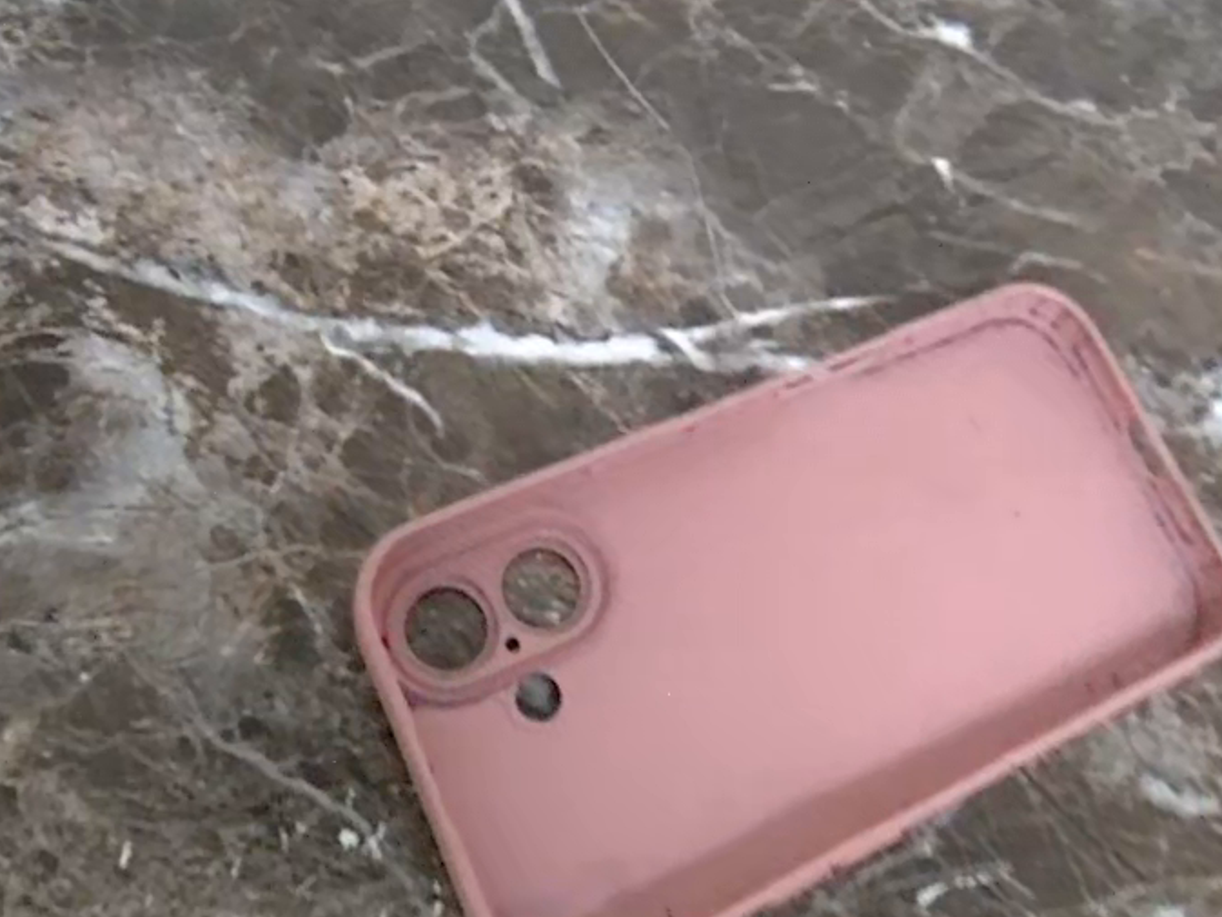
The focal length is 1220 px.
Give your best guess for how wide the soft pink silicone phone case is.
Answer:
My estimate is 77 millimeters.
